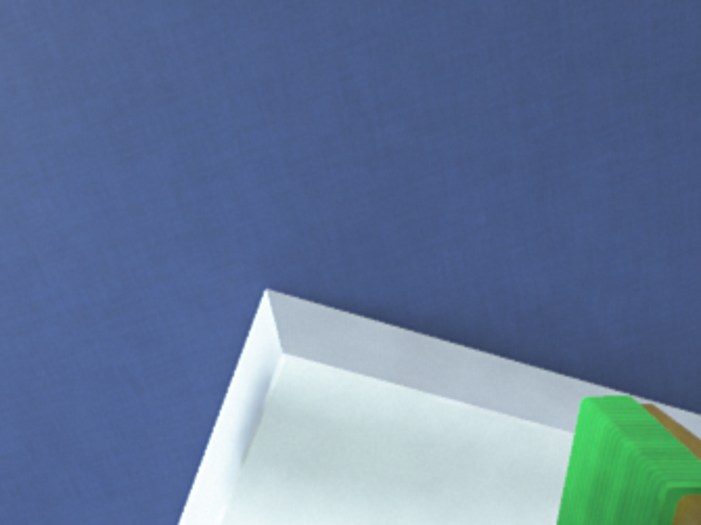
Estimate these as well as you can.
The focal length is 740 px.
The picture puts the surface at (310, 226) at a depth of 16.7cm.
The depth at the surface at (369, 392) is 14.4cm.
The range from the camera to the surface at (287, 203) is 16.4cm.
